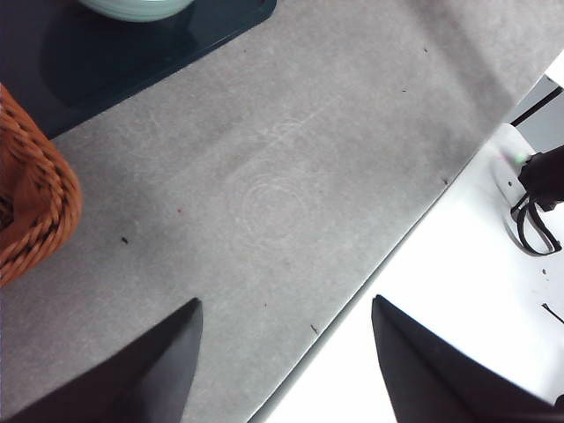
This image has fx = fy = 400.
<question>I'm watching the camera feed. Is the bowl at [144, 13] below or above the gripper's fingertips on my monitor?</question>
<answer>above</answer>
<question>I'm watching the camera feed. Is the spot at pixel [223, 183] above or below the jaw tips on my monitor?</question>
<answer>above</answer>
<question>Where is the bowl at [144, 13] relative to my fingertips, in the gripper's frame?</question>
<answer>left by 10.5 cm, then up by 10.3 cm, then forward by 21.6 cm</answer>
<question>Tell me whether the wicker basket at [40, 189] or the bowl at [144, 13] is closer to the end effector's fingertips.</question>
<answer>the wicker basket</answer>
